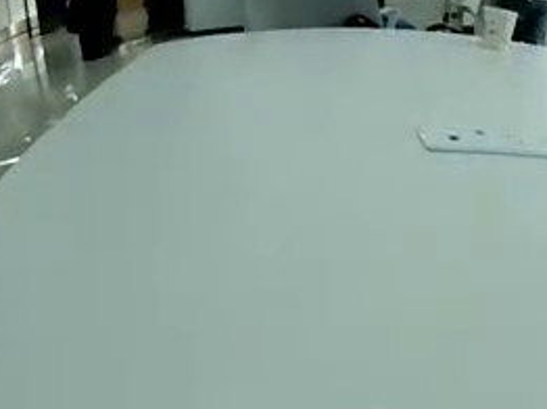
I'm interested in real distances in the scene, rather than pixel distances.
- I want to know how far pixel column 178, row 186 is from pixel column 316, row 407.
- 8.8in
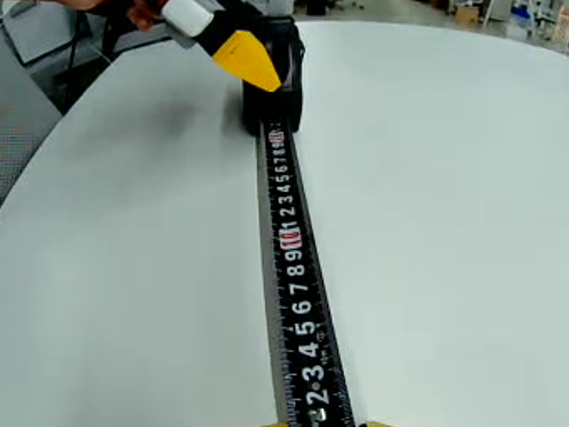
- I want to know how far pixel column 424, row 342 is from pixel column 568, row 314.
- 3.6in
